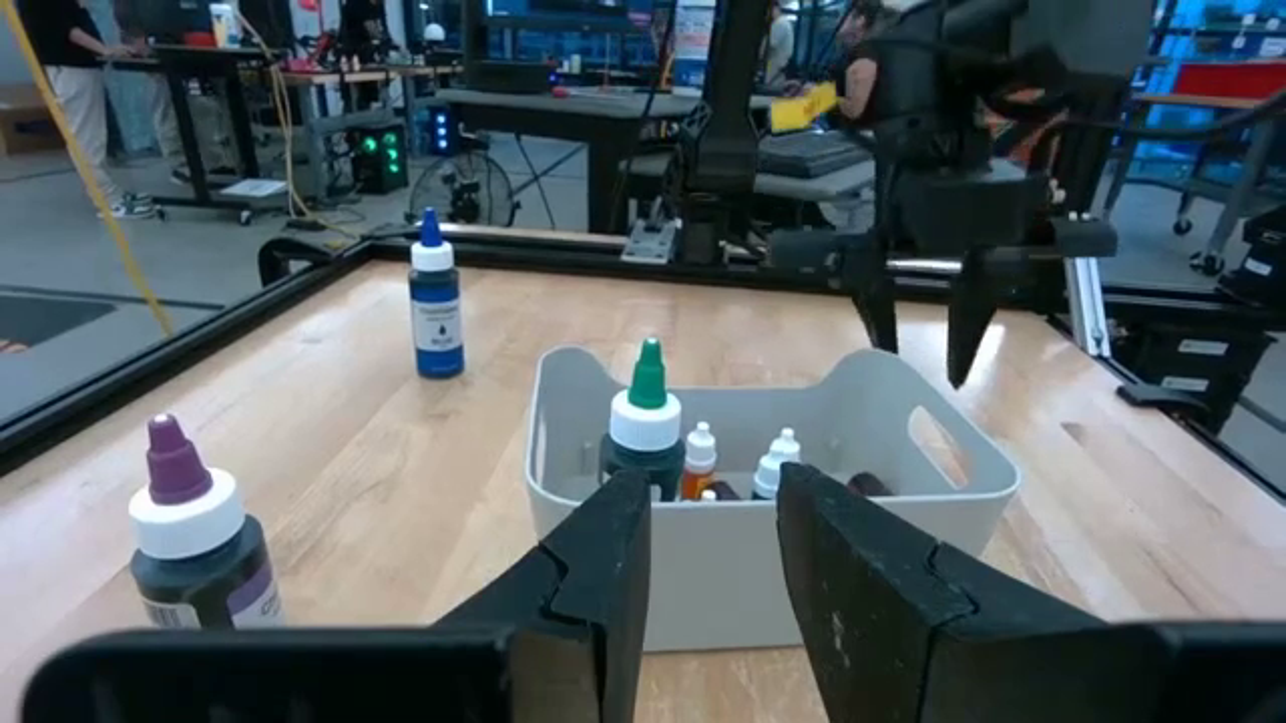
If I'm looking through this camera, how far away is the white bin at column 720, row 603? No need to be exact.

25 cm

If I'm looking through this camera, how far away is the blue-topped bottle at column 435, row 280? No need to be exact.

43 cm

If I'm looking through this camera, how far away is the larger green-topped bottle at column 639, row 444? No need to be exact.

23 cm

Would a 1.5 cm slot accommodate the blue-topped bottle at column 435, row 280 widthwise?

nope

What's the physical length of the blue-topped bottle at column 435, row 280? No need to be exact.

11 cm

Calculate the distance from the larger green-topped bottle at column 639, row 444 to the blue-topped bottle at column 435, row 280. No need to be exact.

26 cm

